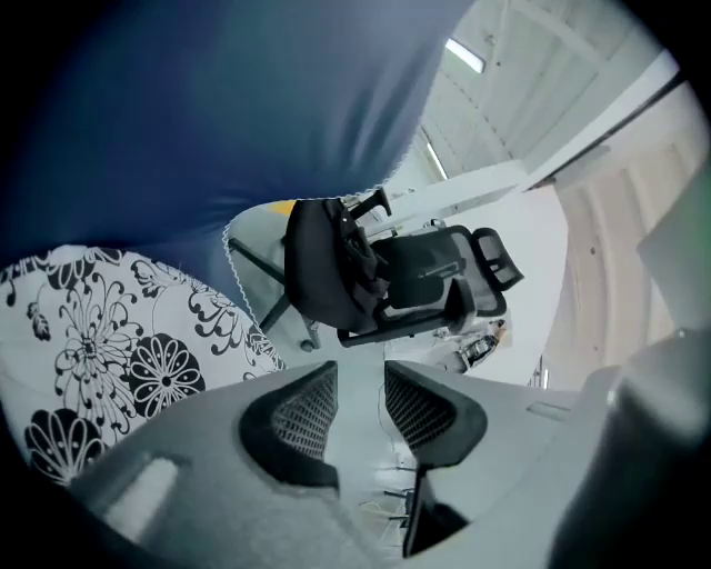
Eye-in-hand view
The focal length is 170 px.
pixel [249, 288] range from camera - 0.637 meters
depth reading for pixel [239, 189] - 0.123 meters
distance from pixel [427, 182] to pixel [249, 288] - 4.744 meters
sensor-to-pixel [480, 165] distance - 2.296 meters
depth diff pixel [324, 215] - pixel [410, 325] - 0.092 meters
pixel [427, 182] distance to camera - 3.858 meters
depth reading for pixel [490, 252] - 0.676 meters
